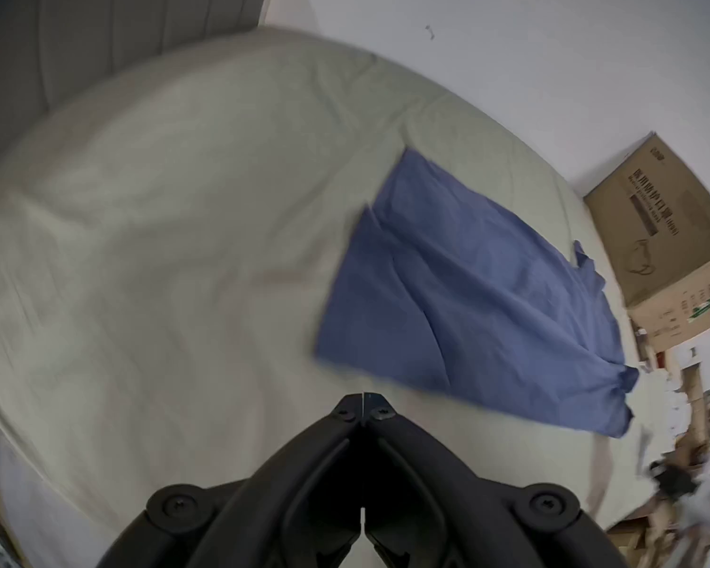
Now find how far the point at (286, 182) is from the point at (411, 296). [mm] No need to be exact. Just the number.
180

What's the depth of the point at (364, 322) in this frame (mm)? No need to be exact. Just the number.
226

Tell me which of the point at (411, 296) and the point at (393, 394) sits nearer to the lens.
point at (393, 394)

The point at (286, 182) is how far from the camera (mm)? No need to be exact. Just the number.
275

